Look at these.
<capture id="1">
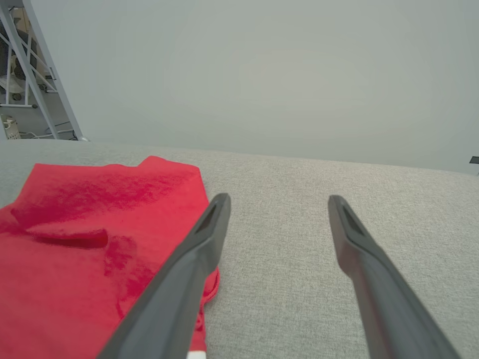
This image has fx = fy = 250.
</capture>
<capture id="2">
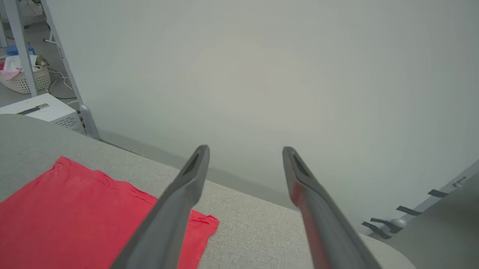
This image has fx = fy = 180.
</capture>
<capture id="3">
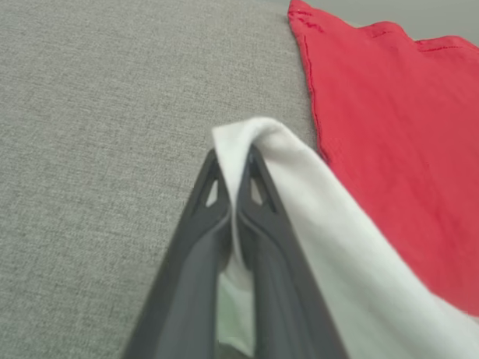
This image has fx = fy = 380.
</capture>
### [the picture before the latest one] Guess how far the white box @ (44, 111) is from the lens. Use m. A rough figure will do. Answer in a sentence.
The distance between the camera and the white box @ (44, 111) comes out to 0.76 metres.

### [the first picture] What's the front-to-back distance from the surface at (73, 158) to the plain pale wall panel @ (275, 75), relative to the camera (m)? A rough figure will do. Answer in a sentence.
The plain pale wall panel @ (275, 75) is farther from the camera than the surface at (73, 158) by 0.14 metres.

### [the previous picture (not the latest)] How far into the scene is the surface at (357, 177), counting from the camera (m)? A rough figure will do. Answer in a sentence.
In camera coordinates, the surface at (357, 177) has a depth of 0.49 metres.

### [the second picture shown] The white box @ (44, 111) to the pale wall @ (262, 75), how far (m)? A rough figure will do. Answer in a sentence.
In the real scene, the white box @ (44, 111) and the pale wall @ (262, 75) are separated by 0.96 metres, point to point.

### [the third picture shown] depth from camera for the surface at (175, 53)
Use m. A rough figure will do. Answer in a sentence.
Measured from the camera, the surface at (175, 53) is 0.25 metres away.

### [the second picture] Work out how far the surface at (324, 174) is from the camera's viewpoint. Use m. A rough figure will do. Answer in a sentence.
The surface at (324, 174) has a depth from the camera of 0.52 metres.

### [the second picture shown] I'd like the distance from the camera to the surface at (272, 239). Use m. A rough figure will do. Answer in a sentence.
From where the picture was taken, the surface at (272, 239) is about 0.31 metres away.

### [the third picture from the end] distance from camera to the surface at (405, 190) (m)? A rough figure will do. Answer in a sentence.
The estimated depth of the surface at (405, 190) from the camera is 0.33 metres.

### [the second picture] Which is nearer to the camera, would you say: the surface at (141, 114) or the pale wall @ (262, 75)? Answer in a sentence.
Between the surface at (141, 114) and the pale wall @ (262, 75), the one closer to the camera is the pale wall @ (262, 75).

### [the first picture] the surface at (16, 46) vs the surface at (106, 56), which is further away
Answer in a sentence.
Measured from the camera, the farther of the surface at (16, 46) and the surface at (106, 56) is the surface at (16, 46).

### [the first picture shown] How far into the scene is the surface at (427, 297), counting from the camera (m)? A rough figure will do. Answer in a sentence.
As far as I can tell, the surface at (427, 297) is 0.19 metres from the camera.

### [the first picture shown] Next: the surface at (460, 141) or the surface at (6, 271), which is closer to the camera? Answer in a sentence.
Measured from the camera, the closer of the surface at (460, 141) and the surface at (6, 271) is the surface at (6, 271).

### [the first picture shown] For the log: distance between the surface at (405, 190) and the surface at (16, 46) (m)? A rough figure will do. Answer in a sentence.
The surface at (405, 190) and the surface at (16, 46) sit about 1.70 metres from each other.

